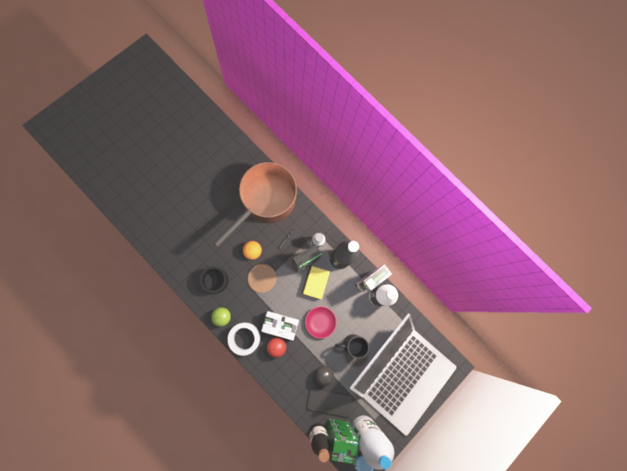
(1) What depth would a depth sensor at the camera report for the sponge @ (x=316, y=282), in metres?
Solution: ~1.42 m
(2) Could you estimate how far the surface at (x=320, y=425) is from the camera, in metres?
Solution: ~1.33 m
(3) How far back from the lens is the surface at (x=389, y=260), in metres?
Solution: ~2.19 m
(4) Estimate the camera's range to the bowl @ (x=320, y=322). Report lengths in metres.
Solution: ~1.42 m
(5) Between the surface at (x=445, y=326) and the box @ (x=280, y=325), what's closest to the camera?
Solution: the box @ (x=280, y=325)
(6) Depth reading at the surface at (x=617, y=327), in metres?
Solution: ~2.21 m
